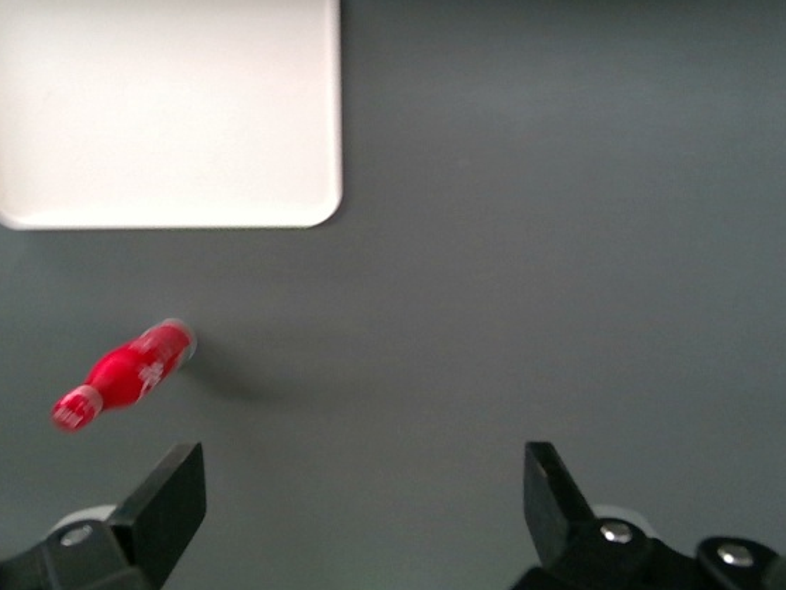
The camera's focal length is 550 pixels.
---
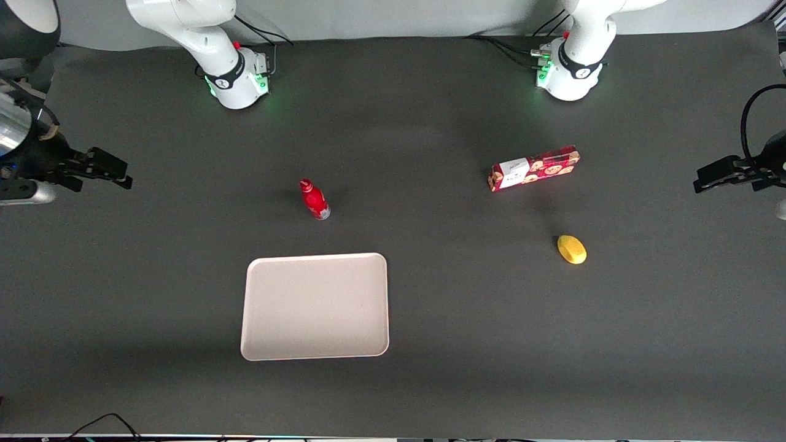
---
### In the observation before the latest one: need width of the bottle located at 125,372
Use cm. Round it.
5 centimetres

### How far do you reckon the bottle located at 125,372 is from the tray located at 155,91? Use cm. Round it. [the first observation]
29 centimetres

